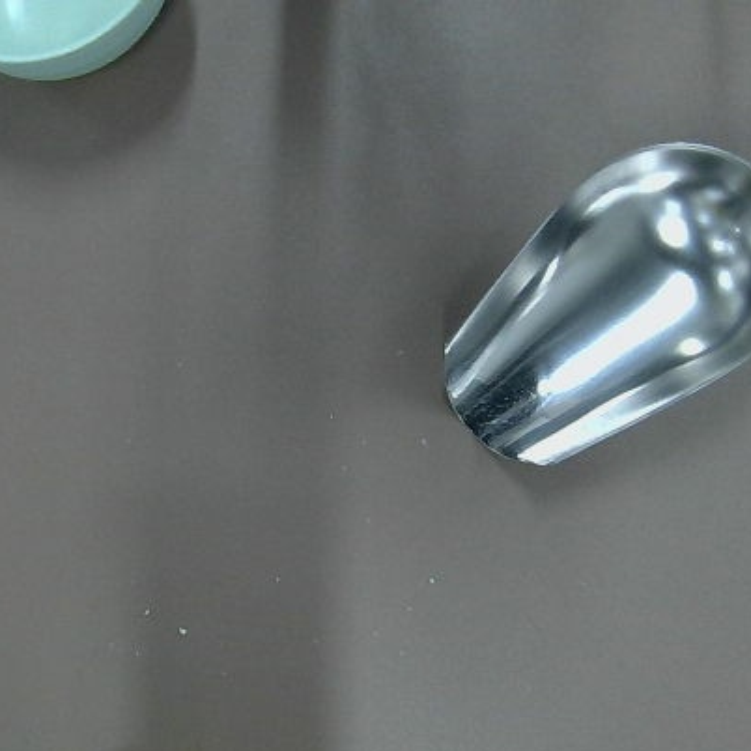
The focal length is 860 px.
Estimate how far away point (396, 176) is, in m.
0.406
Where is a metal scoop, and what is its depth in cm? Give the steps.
Pixel: (658, 279)
Edge pixels: (605, 168), (720, 375)
Apparent span = sqrt((720 - 605)^2 + (375 - 168)^2) = 237 px
Actual span: about 9.8 cm
Depth = focal length * actual span / apparent span = 860 * 9.8 / 237 = 35.6 cm
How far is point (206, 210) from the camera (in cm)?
42.0
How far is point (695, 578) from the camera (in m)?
0.373
